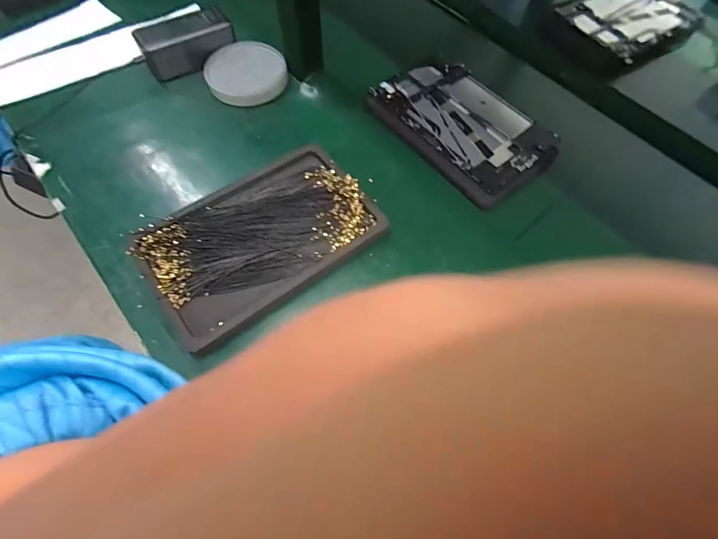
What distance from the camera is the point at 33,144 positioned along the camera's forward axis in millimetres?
430

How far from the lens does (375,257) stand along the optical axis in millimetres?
393

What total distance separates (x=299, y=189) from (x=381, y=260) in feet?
0.420

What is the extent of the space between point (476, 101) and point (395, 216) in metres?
0.240

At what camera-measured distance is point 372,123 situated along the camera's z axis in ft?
1.525

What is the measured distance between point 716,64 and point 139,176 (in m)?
1.140

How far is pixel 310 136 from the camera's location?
454mm

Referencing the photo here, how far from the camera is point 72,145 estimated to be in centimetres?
42.6

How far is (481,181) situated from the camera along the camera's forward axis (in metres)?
0.439

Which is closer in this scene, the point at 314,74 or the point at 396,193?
the point at 396,193

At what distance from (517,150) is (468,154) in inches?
2.55

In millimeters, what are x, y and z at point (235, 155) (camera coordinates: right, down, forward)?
(-155, -145, 441)

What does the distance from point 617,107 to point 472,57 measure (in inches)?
22.35

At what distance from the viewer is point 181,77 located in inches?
19.43

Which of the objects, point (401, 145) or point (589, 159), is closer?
point (401, 145)

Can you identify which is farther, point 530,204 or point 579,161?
point 579,161

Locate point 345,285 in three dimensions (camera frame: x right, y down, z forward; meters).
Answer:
(-0.014, 0.017, 0.378)

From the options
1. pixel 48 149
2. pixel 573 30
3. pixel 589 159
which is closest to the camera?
pixel 48 149

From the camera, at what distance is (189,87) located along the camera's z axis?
0.492m

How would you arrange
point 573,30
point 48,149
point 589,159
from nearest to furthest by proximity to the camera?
point 48,149, point 573,30, point 589,159

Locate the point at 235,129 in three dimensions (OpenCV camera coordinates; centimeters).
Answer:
(-16.3, -18.7, 46.5)

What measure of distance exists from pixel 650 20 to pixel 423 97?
0.439 metres

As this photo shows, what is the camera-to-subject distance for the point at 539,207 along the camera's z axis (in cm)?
43.1
